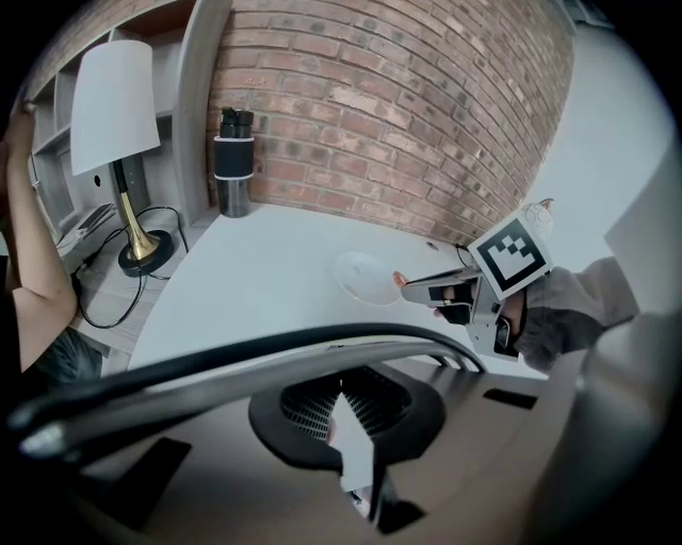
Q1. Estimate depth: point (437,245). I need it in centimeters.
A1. Somewhere near 62.9cm.

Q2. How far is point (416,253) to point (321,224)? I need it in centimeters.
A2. roughly 31.8cm

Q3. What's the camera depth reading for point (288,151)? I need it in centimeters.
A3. 36.8cm, roughly.

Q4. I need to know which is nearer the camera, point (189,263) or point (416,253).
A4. Point (189,263) sits closer.

